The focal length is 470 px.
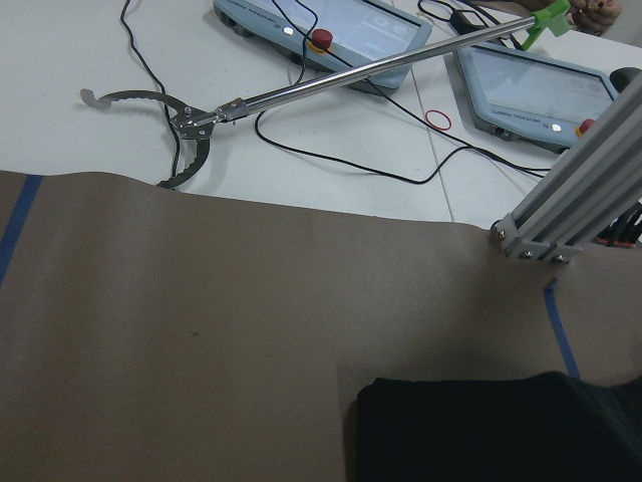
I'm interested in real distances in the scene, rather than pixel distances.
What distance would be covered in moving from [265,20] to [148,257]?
18.68 inches

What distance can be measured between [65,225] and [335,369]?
20.3cm

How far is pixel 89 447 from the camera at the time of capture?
0.794ft

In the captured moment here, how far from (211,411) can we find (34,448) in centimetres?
8.9

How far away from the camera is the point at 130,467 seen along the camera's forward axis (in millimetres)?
242

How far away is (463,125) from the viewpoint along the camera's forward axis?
69.3cm

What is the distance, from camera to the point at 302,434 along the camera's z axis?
0.274 meters

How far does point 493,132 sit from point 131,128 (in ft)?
1.635

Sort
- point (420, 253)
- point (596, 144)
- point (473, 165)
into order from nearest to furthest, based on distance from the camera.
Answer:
1. point (596, 144)
2. point (420, 253)
3. point (473, 165)

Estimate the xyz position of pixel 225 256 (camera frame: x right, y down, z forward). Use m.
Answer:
(-0.068, 0.009, 0.330)

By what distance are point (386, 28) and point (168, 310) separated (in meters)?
0.619

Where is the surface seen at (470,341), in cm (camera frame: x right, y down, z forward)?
(11.0, 7.2, 34.2)

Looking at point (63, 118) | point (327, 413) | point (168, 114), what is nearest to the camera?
point (327, 413)

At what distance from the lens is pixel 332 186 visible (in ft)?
1.808

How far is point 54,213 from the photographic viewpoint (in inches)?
12.38

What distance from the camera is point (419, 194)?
58.2 centimetres

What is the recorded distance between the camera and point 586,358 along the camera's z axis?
0.361 m

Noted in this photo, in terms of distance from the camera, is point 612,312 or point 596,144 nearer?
point 596,144

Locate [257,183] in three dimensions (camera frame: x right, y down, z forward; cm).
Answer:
(-7.2, -6.8, 52.3)

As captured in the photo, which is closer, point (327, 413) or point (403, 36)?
point (327, 413)

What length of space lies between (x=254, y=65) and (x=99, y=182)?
375mm

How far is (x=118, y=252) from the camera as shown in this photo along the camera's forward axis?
0.310 metres

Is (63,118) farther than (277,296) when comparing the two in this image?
Yes
